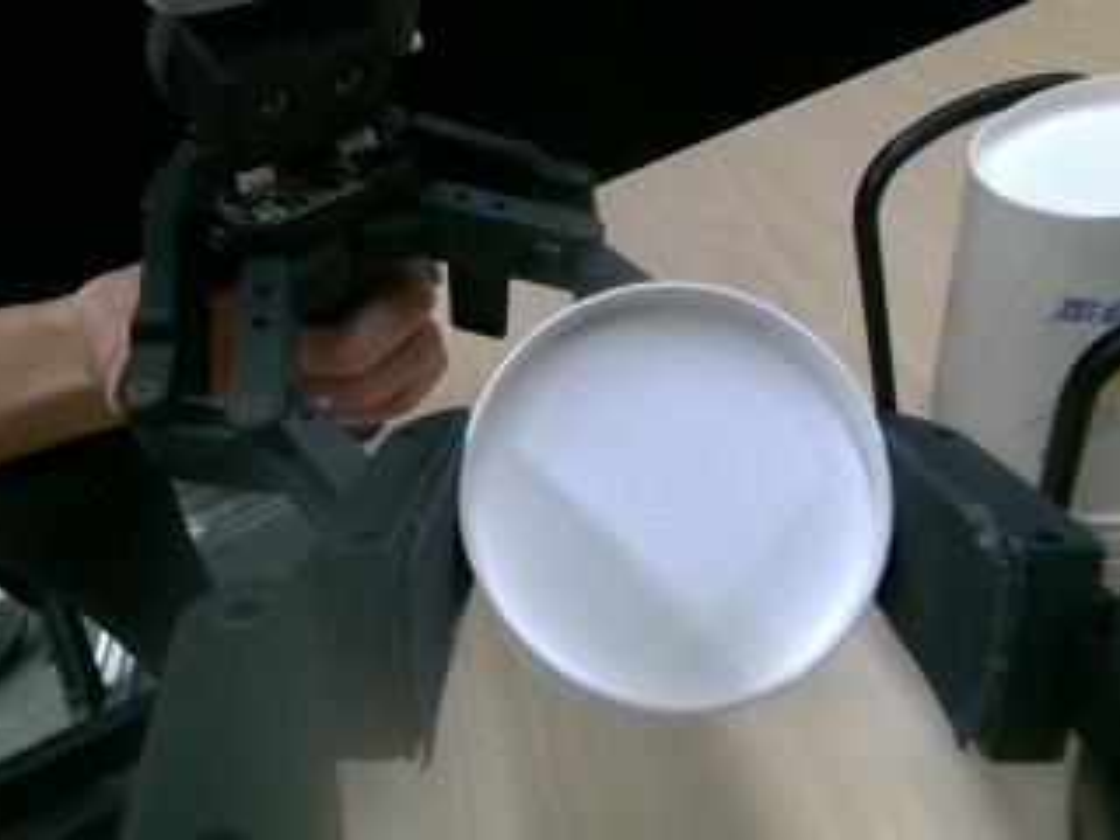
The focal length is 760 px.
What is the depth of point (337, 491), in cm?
14.5
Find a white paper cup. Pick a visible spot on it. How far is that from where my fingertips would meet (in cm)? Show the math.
Where the fingertips would meet: pixel (660, 463), depth ~ 11.2 cm
White paper cup: pixel (677, 481), depth ~ 8.8 cm
Forward = object depth - fingertip depth = 8.8 - 11.2 = -2.4 cm
Right of the fingertips ~ 0.0 cm
Down from the fingertips ~ 0.1 cm
Straight-line distance = sqrt(forward**2 + right**2 + down**2) = sqrt((-2.4)**2 + 0.0**2 + 0.1**2) = 2.4 cm
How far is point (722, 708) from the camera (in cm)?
8.2
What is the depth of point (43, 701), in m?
1.221
